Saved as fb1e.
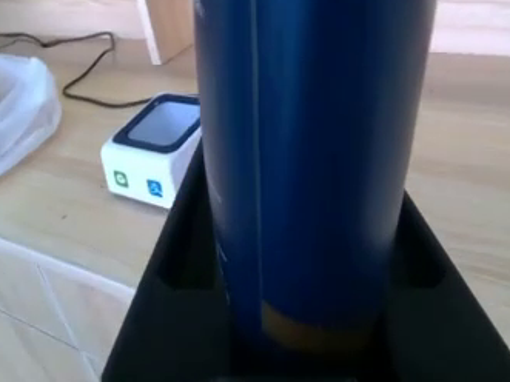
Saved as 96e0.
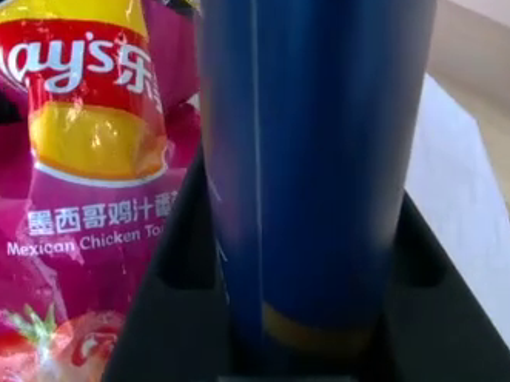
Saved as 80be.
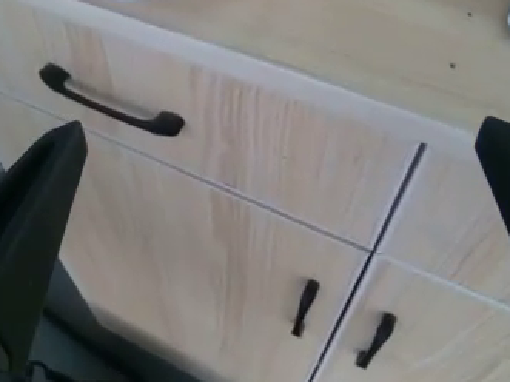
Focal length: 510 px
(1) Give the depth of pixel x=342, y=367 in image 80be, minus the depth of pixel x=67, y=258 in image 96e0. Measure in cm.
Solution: 52.4 cm
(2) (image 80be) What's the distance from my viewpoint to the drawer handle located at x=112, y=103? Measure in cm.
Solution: Roughly 38.3 cm
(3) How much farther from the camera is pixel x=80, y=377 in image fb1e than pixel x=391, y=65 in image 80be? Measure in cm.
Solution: 32.0 cm
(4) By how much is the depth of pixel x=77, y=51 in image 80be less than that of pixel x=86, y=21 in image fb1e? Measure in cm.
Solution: 62.5 cm
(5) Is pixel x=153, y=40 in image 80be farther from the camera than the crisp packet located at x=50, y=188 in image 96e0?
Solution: Yes
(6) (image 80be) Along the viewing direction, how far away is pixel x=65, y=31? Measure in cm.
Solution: Roughly 33.3 cm
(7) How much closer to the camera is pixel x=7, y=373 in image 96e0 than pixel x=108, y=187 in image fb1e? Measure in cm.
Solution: 42.2 cm
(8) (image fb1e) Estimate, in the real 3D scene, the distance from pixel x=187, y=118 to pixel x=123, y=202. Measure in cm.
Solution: Roughly 10.5 cm
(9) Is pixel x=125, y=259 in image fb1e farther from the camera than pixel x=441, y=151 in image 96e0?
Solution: Yes
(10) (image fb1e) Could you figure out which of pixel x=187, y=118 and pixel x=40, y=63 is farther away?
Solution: Pixel x=40, y=63
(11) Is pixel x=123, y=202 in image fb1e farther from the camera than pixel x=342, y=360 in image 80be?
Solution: No
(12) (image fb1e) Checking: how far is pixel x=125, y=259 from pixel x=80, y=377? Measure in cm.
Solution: Roughly 25.7 cm
